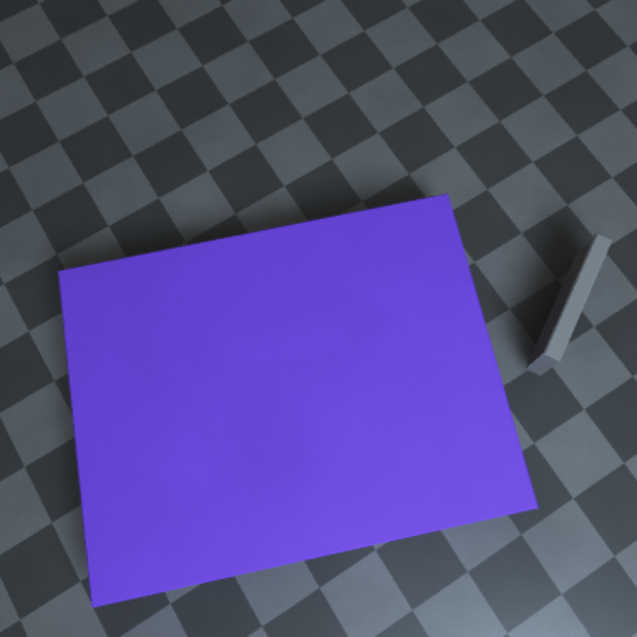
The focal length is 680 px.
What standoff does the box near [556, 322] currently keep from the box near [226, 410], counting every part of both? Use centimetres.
2.1 cm
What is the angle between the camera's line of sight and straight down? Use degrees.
17 deg
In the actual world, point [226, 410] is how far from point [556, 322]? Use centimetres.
16.4 cm
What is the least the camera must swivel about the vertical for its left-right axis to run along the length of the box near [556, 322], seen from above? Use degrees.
62 deg
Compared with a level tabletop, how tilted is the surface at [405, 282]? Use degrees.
0 deg
